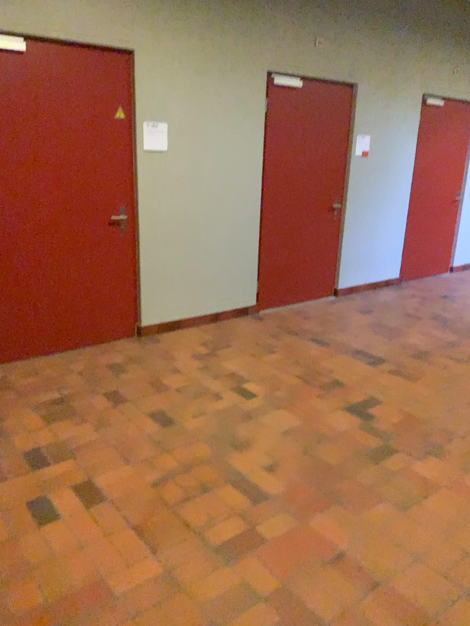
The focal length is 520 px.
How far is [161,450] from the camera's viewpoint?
8.89 feet

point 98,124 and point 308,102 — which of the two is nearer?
point 98,124

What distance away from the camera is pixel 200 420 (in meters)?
3.03

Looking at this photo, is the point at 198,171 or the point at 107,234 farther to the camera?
the point at 198,171

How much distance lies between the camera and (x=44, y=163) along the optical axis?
3.60 metres

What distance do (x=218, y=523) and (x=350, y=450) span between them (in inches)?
37.4

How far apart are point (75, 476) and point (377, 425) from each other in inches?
67.7

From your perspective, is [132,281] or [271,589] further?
[132,281]

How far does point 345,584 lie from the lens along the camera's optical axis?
6.25 feet

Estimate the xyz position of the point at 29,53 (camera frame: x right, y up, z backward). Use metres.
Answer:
(-1.32, 1.63, -3.38)

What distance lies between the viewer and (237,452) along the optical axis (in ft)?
8.87

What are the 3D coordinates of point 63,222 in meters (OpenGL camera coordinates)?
(-1.23, 0.61, -3.79)

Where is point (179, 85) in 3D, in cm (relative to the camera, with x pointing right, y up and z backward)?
(-43, 171, -405)

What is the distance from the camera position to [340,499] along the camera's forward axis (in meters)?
2.39

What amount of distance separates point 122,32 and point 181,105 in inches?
26.3

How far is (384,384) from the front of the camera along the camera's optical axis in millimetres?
3629

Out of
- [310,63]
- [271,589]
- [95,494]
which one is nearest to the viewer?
[271,589]

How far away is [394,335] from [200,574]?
3005 millimetres

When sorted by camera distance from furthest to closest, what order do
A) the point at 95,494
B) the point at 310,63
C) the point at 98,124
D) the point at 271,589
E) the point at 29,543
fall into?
1. the point at 310,63
2. the point at 98,124
3. the point at 95,494
4. the point at 29,543
5. the point at 271,589

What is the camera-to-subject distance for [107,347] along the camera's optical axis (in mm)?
4141

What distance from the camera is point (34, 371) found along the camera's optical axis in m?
3.67

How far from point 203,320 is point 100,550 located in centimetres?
283

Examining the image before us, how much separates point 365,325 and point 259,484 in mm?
2544
